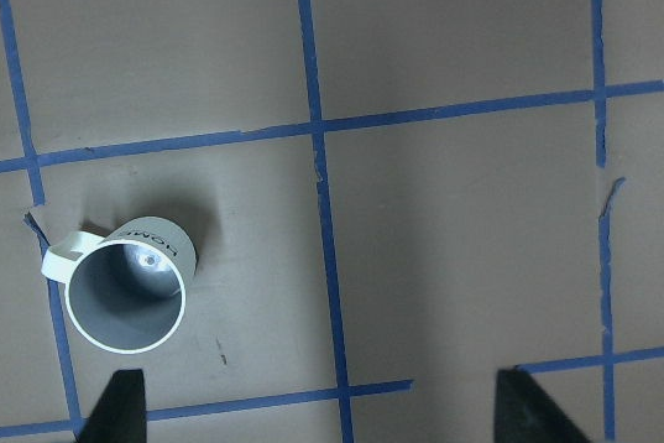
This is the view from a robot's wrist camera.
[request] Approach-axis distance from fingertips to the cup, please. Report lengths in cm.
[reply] 32.9 centimetres
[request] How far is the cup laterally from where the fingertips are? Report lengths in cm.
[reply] Left: 13.8 centimetres
